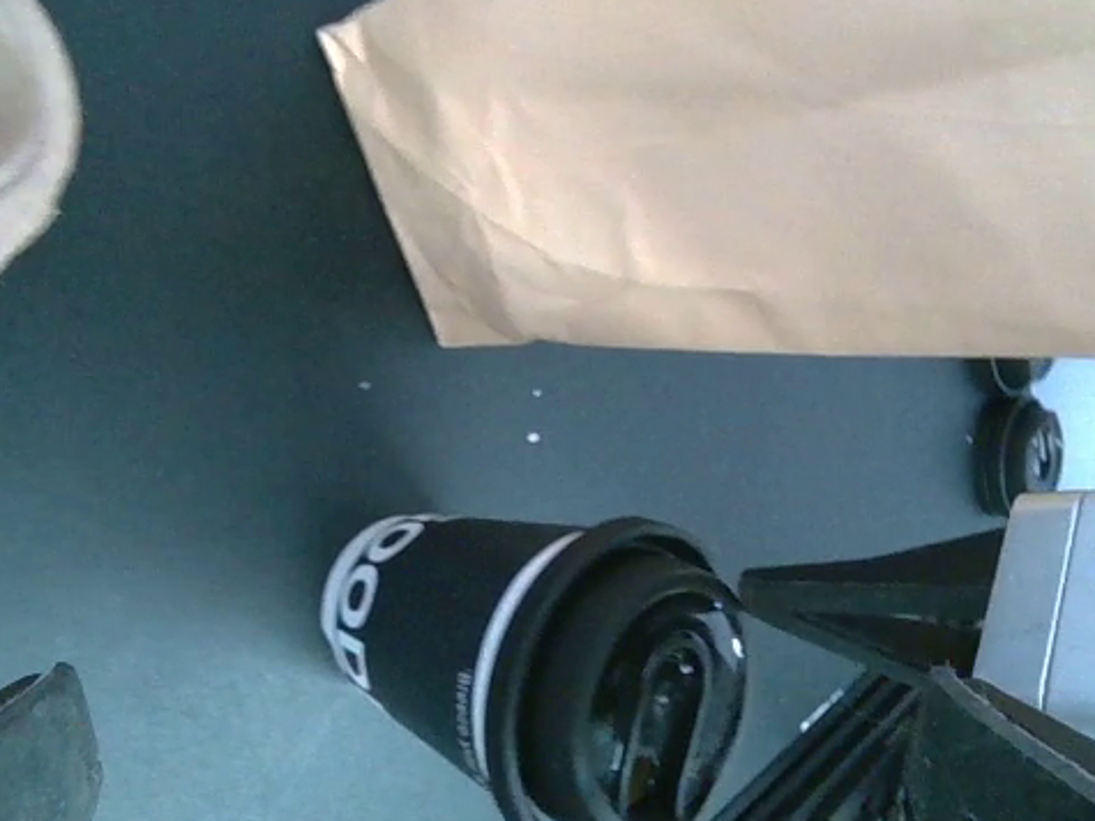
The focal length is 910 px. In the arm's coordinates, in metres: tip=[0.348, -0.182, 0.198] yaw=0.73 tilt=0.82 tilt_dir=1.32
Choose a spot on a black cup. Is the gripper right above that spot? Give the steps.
Black cup: at (563, 660)
Spot straight below the gripper: (35, 522)
Offset right in the picture ≈ 0.085 m
Offset up in the picture ≈ -0.028 m
Picture right, in the arm's axes = (cos(yaw), sin(yaw)) = (cos(0.73), sin(0.73)) = (0.745, 0.667)
Picture up, in the arm's axes = (-sin(yaw), cos(yaw)) = (-0.667, 0.745)
Move = offset right * picture right + offset up * picture up = 0.085 * (0.745, 0.667) + (-0.028) * (-0.667, 0.745) = (0.082, 0.036) m
Goal = tip + move = (0.348, -0.182) + (0.082, 0.036) = (0.430, -0.146) m
Length of the move = sqrt(0.082^2 + 0.036^2) = 0.090 m
Lined up (within 0.02 m)? 0.090 >= 0.02, so no
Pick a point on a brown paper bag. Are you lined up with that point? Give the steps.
Brown paper bag: at (748, 102)
Spot straight below the gripper: (35, 522)
Offset right in the picture ≈ 0.108 m
Offset up in the picture ≈ 0.098 m
Picture right, in the arm's axes = (cos(yaw), sin(yaw)) = (cos(0.73), sin(0.73)) = (0.745, 0.667)
Picture up, in the arm's axes = (-sin(yaw), cos(yaw)) = (-0.667, 0.745)
Move = offset right * picture right + offset up * picture up = 0.108 * (0.745, 0.667) + 0.098 * (-0.667, 0.745) = (0.015, 0.145) m
Goal = tip + move = (0.348, -0.182) + (0.015, 0.145) = (0.363, -0.037) m
Length of the move = sqrt(0.015^2 + 0.145^2) = 0.146 m
Lined up (within 0.02 m)? 0.146 >= 0.02, so no
